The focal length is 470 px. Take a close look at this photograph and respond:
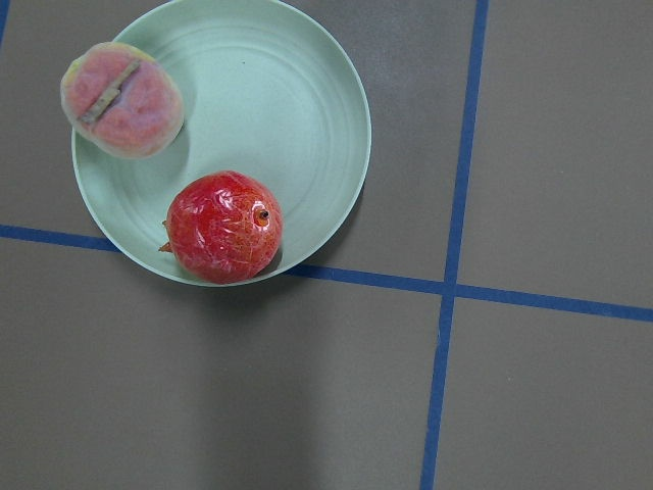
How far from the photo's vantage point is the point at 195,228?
309mm

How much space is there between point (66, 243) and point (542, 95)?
0.411m

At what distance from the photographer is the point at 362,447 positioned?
372 mm

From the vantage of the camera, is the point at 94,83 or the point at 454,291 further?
the point at 454,291

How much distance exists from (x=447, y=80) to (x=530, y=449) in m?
0.305

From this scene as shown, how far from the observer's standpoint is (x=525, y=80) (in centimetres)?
39.0

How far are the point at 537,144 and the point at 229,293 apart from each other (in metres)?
0.280

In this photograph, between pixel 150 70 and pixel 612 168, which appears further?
pixel 612 168

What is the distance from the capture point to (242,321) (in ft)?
1.249

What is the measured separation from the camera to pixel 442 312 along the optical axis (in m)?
0.378

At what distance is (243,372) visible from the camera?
0.378 metres

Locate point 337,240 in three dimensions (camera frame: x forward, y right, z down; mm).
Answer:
(384, 9, -2)

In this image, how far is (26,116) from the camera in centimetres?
39.7

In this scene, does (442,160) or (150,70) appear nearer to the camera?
(150,70)

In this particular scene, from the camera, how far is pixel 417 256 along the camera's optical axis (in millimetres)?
382

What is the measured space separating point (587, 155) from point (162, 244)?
0.350m

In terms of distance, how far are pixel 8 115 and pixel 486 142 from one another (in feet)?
1.317

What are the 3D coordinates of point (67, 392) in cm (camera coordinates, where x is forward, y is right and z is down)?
(37.9, -20.9, 12.1)

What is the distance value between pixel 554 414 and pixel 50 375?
15.93 inches

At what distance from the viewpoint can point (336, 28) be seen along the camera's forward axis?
0.397 metres

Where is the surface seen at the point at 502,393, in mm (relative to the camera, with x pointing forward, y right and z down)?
(372, 139, 119)
